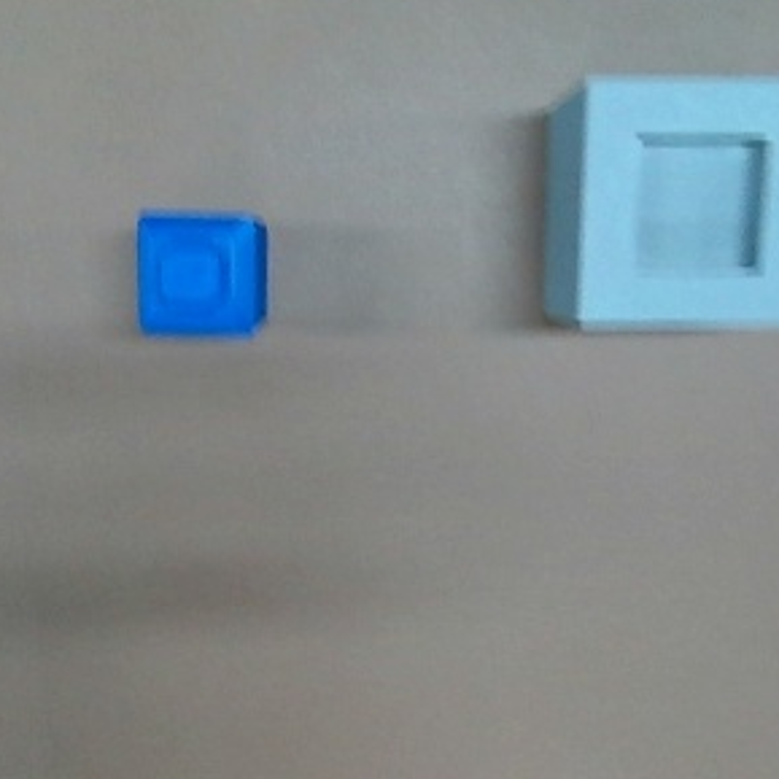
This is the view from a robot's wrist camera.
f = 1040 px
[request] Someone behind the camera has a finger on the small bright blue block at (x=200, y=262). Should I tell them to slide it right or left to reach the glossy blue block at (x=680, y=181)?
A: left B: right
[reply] B
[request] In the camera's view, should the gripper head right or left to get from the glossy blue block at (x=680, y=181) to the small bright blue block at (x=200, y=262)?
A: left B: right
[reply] A
